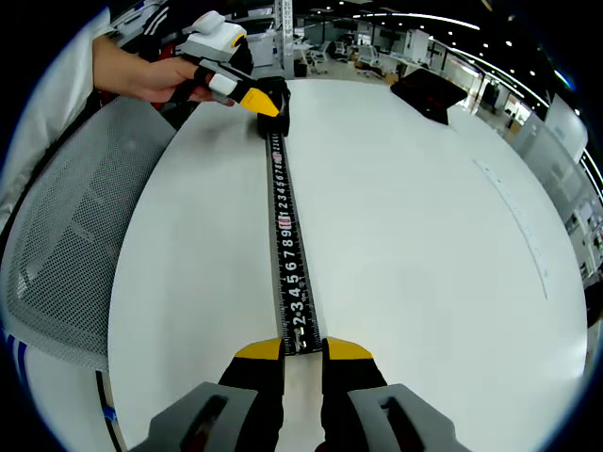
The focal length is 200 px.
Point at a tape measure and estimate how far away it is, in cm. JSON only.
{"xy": [300, 333], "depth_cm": 11.2}
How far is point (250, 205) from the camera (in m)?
0.189
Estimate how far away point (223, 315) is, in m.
0.135
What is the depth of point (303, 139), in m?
0.253
